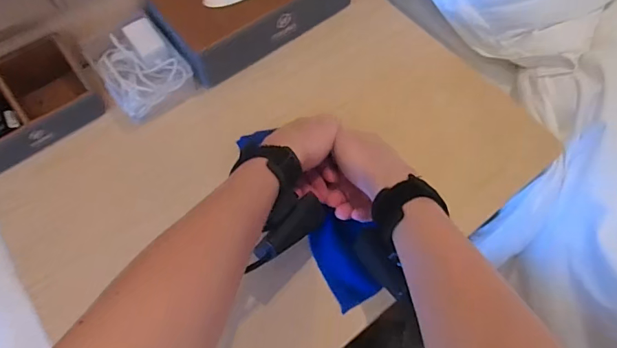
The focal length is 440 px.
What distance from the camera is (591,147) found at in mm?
527

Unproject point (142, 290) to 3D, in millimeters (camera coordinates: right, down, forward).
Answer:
(-83, 57, 220)

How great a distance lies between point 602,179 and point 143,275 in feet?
1.706

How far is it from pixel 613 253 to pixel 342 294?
0.331 metres

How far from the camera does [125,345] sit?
20.1 centimetres

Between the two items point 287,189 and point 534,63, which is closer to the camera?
point 287,189

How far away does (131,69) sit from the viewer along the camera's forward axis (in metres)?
0.516

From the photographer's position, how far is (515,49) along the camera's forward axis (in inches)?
23.38

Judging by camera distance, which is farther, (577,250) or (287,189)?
(577,250)

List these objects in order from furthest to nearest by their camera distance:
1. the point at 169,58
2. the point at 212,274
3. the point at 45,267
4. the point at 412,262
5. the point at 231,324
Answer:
the point at 169,58 > the point at 45,267 > the point at 231,324 > the point at 412,262 > the point at 212,274

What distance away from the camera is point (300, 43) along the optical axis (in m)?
0.567

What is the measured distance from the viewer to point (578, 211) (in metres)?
0.545

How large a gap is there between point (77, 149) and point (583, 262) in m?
0.614

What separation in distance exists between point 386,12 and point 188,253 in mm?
461

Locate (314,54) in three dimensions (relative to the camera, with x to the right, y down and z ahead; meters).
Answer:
(0.006, -0.159, 0.570)

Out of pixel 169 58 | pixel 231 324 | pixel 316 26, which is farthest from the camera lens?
pixel 316 26

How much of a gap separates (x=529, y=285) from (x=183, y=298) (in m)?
0.529

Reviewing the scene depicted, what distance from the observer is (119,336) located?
7.93 inches

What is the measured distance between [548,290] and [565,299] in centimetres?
2.0

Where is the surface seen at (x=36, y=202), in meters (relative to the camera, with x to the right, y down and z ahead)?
(-0.300, 0.030, 0.475)

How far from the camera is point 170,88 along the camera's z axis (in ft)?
1.673

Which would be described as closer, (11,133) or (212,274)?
(212,274)

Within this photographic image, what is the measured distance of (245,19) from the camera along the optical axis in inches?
20.47
